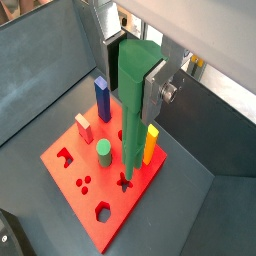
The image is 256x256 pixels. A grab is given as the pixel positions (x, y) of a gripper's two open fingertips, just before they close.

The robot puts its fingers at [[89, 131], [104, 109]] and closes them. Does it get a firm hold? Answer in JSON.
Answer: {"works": false, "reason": "finger_hits_object"}

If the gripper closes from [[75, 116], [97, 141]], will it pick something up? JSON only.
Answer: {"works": true}

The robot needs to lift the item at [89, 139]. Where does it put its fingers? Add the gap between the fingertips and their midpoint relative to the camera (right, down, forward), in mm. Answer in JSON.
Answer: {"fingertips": [[73, 119], [94, 144]], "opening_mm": 83, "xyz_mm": [-106, 7, 398]}

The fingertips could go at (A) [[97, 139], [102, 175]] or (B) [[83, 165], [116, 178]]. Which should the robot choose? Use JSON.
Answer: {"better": "A", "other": "slips"}

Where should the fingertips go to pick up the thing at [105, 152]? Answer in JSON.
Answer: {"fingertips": [[93, 157], [115, 153]]}

